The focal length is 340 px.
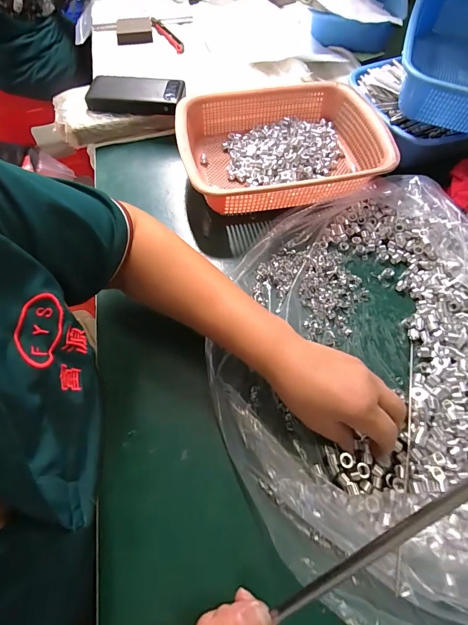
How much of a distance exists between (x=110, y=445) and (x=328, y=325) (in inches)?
10.50

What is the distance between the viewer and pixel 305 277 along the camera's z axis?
1.423ft

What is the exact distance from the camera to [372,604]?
0.320m

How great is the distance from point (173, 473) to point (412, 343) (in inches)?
11.59

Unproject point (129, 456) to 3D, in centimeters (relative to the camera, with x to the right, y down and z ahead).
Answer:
(-10.2, 13.2, 36.7)

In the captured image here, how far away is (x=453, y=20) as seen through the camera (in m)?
0.496

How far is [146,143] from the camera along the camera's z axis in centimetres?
53.2

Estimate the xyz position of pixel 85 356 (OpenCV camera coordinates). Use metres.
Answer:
(-0.107, 0.026, 0.255)

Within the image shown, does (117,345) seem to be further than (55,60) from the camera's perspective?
No

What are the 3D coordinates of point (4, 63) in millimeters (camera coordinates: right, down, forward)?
(-643, -702, 834)

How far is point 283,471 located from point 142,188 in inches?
16.21

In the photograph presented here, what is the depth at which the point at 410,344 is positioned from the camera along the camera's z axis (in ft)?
1.346

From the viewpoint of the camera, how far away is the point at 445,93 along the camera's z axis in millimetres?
385

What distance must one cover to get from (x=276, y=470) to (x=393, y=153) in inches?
15.90

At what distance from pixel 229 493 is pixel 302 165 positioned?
424 mm

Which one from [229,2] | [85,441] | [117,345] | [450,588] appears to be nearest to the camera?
[85,441]

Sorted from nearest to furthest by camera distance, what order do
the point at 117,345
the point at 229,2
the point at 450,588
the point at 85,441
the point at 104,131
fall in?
the point at 85,441, the point at 450,588, the point at 117,345, the point at 104,131, the point at 229,2

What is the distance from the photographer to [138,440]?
37.4 centimetres

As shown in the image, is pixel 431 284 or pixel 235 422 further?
pixel 431 284

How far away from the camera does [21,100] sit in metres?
0.938

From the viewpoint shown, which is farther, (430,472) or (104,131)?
(104,131)

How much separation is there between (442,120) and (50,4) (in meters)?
0.853

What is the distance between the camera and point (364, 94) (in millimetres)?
482
